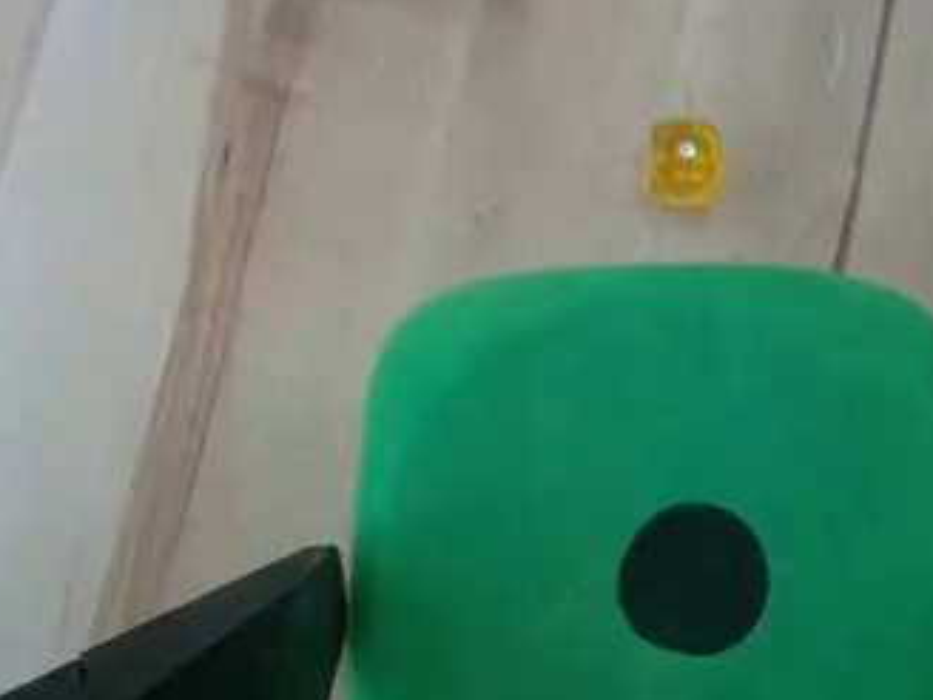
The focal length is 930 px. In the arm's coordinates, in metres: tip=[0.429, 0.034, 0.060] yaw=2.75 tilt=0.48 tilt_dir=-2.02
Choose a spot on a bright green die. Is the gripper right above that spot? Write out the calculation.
Bright green die: pixel (675, 581)
Going straight down, the gripper lands at: (682, 578)
Gap right in the image ≈ -0.002 m
Gap up in the image ≈ 0.000 m
Image right, in the arm's axes = (cos(yaw), sin(yaw)) = (cos(2.75), sin(2.75)) = (-0.924, 0.382)
Image up, in the arm's axes = (-sin(yaw), cos(yaw)) = (-0.382, -0.924)
Move = gap right × image right + gap up × image up = -0.002 × (-0.924, 0.382) + 0.000 × (-0.382, -0.924) = (0.002, -0.001) m
Target = tip + move = (0.429, 0.034) + (0.002, -0.001) = (0.431, 0.033) m
Length of the move = √(0.002² + (-0.001)²) = 0.002 m
Lined up (within 0.02 m)? 0.002 < 0.02, so yes
